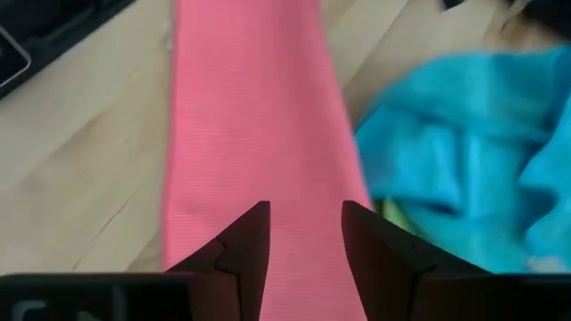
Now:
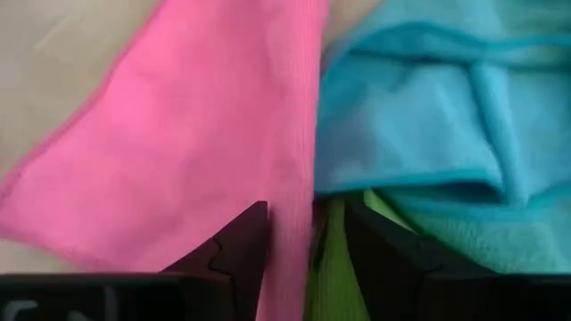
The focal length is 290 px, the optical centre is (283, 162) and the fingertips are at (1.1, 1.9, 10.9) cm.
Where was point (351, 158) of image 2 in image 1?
[382, 176]
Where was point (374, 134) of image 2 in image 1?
[396, 162]
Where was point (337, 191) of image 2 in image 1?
[372, 195]
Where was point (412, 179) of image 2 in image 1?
[411, 196]
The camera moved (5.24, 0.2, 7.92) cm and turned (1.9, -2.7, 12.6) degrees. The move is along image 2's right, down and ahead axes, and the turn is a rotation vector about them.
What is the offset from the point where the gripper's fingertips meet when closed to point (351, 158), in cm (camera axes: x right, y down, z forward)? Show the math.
Same point in image 1: (382, 176)
Lens distortion: small
With the camera's turn undone = (382, 176) rotated by (-1.9, 2.7, -12.6) degrees = (399, 162)
Disparity in x = 399 - 351 = 48 px
Pixels from centre = 399 - 283 = 116 px
Depth = (focal length · move right - pixels from centre · move ahead) / disparity = (290 · 5.24 - 116 · 7.92) / 48 = (1519.6 - 918.72) / 48 = 600.88 / 48 = 12.5 cm
Right of the camera = (x - centre x) · depth / focal length = (351 - 283) · 12.5 / 290 = 2.9 cm
Down from the camera = (y - centre y) · depth / focal length = (158 - 162) · 12.5 / 290 = -0.2 cm
Offset = (right, down, depth) - fingertips = (2.9, -0.2, 12.5) - (1.1, 1.9, 10.9) = (1.8, -2.1, 1.6) cm
Between the fingers? no
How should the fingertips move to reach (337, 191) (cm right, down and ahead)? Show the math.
Same point in image 1: (372, 195)
Lens distortion: small
With the camera's turn undone = (372, 195) rotated by (-1.9, 2.7, -12.6) degrees = (394, 183)
Disparity in x = 394 - 337 = 57 px
Pixels from centre = 394 - 283 = 111 px
Depth = (focal length · move right - pixels from centre · move ahead) / disparity = (290 · 5.24 - 111 · 7.92) / 57 = (1519.6 - 879.12) / 57 = 640.48 / 57 = 11.2 cm
Right of the camera = (x - centre x) · depth / focal length = (337 - 283) · 11.2 / 290 = 2.1 cm
Down from the camera = (y - centre y) · depth / focal length = (191 - 162) · 11.2 / 290 = 1.1 cm
Offset = (right, down, depth) - fingertips = (2.1, 1.1, 11.2) - (1.1, 1.9, 10.9) = (1.0, -0.8, 0.3) cm
Between the fingers? maybe
